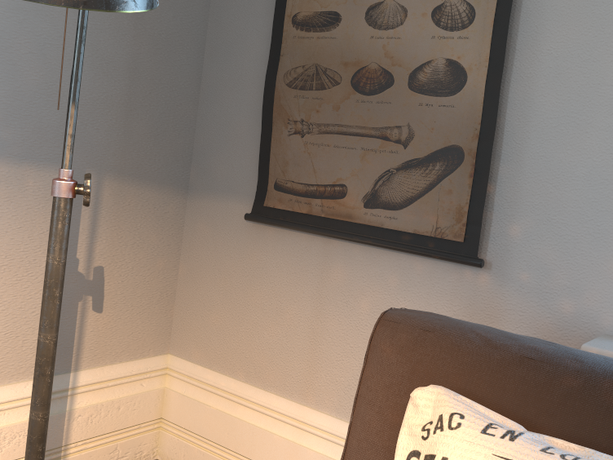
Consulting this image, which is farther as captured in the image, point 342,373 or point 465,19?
point 342,373

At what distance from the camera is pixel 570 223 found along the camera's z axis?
5.73 ft

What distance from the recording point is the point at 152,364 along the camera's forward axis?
2.47m

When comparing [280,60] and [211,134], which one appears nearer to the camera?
[280,60]

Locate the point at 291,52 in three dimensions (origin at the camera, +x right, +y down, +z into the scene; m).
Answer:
(-0.05, -0.54, 2.18)

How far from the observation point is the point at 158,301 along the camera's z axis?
2.46 metres

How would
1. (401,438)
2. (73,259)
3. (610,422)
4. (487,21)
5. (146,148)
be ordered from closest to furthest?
(610,422)
(401,438)
(487,21)
(73,259)
(146,148)

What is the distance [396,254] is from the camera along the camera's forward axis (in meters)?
2.02

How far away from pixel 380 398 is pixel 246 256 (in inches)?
42.3

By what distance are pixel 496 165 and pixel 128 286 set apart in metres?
1.22

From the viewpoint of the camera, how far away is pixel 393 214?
6.51 ft

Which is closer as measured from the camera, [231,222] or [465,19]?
[465,19]

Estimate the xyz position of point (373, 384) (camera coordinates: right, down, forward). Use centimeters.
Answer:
(12, 29, 136)

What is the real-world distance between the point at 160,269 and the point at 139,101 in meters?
0.57

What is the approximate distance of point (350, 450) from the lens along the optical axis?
137 cm

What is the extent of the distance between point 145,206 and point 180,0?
683 mm

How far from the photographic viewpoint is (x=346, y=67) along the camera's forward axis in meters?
2.06

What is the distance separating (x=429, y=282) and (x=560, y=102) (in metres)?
0.57

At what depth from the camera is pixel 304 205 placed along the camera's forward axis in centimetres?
216

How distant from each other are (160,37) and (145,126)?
29cm

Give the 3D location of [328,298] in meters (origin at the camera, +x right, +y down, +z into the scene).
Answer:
(0.07, 0.20, 2.15)

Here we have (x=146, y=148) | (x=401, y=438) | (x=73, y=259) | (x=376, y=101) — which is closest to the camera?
(x=401, y=438)

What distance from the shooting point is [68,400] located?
2.19 metres
